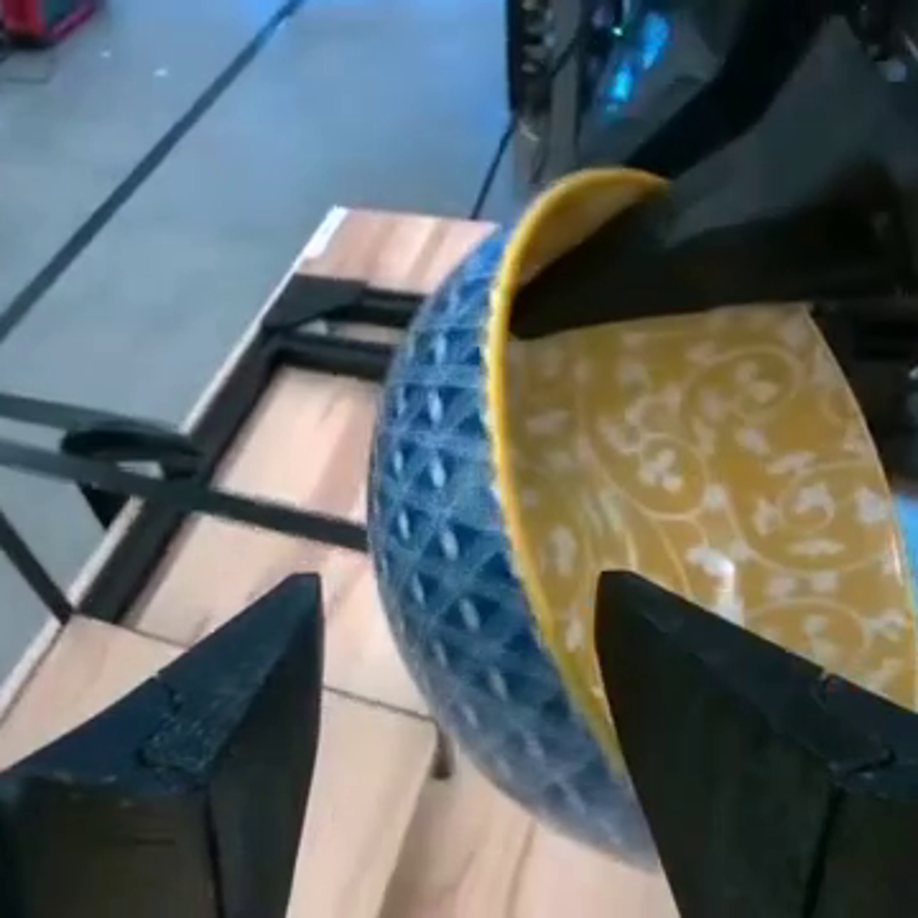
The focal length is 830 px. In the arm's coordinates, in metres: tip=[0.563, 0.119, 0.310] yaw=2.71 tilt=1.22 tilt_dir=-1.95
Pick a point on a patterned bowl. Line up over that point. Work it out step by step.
Patterned bowl: pixel (646, 444)
Where the gripper would land: (462, 621)
Error right in the image ≈ 0.043 m
Error up in the image ≈ 0.071 m
Image right, in the arm's axes = (cos(yaw), sin(yaw)) = (cos(2.71), sin(2.71)) = (-0.908, 0.418)
Image up, in the arm's axes = (-sin(yaw), cos(yaw)) = (-0.418, -0.908)
Move = error right × image right + error up × image up = 0.043 × (-0.908, 0.418) + 0.071 × (-0.418, -0.908) = (-0.069, -0.046) m
Goal = tip + move = (0.563, 0.119) + (-0.069, -0.046) = (0.494, 0.073) m
Length of the move = √((-0.069)² + (-0.046)²) = 0.083 m
Lined up to begin with (within 0.02 m)? 0.083 ≥ 0.02, so no
